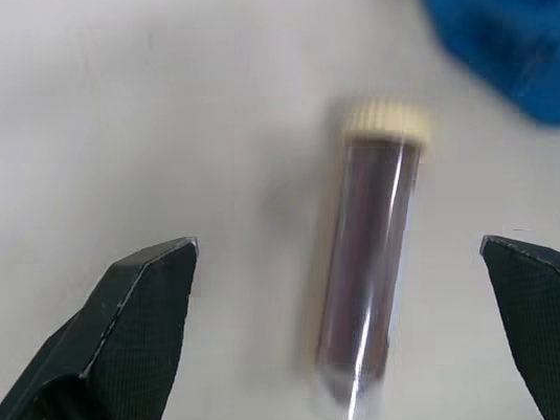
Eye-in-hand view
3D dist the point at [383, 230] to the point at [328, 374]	57 millimetres
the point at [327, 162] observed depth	175 millimetres
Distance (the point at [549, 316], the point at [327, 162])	114 millimetres
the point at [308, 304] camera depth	171 millimetres
